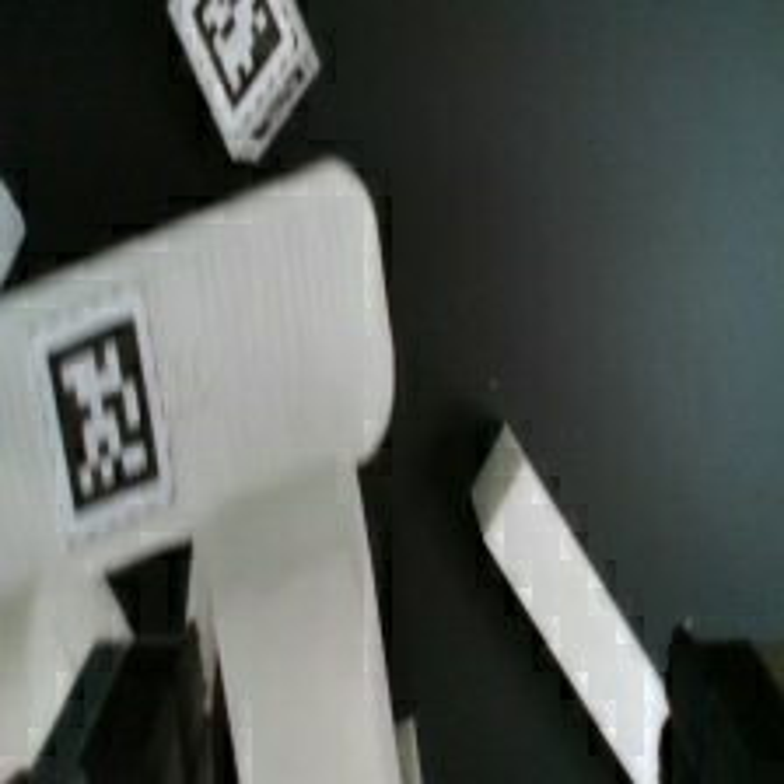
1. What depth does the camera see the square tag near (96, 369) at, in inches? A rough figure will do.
About 5 in
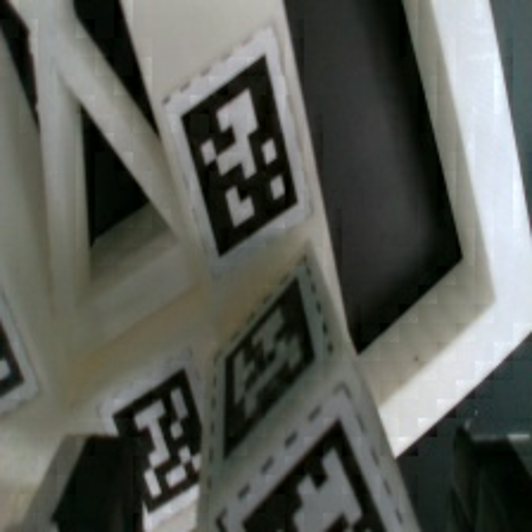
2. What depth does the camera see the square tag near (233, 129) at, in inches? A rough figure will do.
About 3 in
